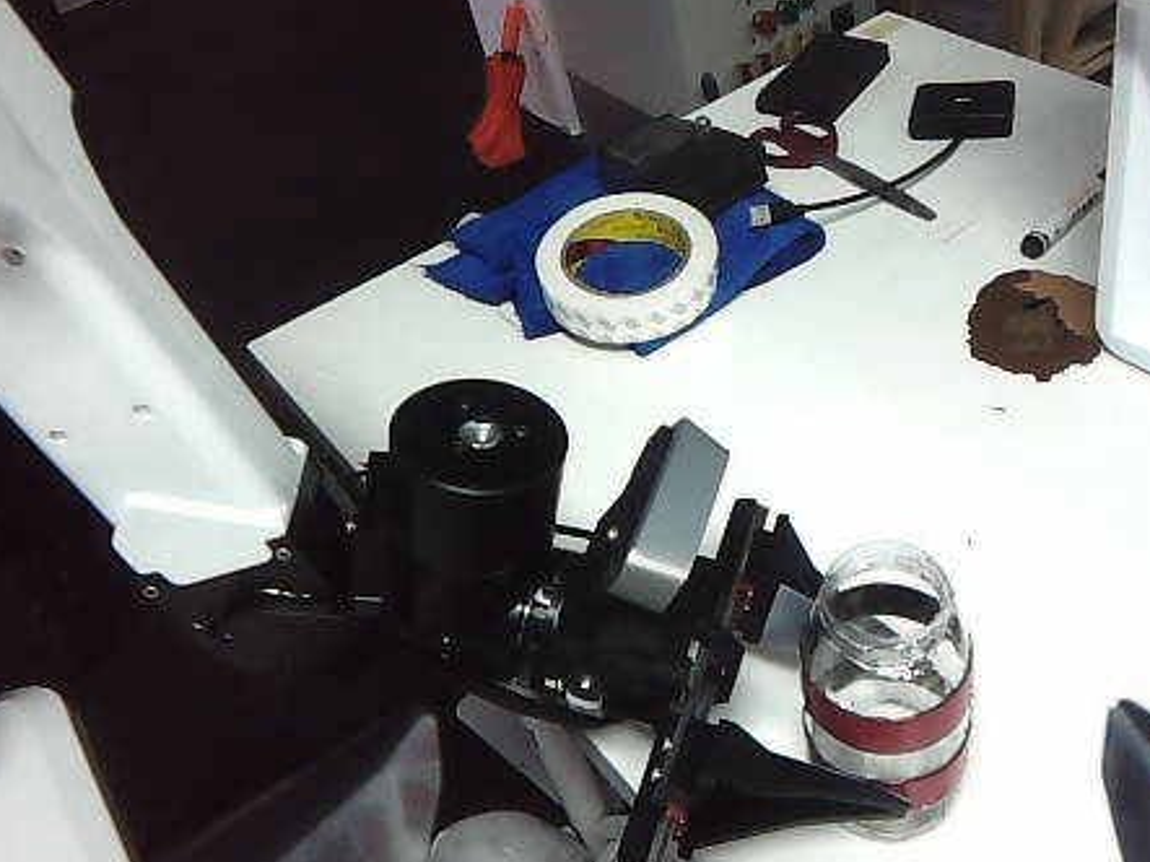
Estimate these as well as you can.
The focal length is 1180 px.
Is the tape roll at pixel [603, 315] narrow enough to fit in the gripper, which opens to 300 mm? Return a boolean.
True
With respect to the blue cloth at pixel [491, 268], what is the relative position of the tape roll at pixel [603, 315] along the camera's left/right, up/down and forward/back axes? Use millimeters. A rough figure will do. Use signs: + is right and up and forward.
+87, -40, -94
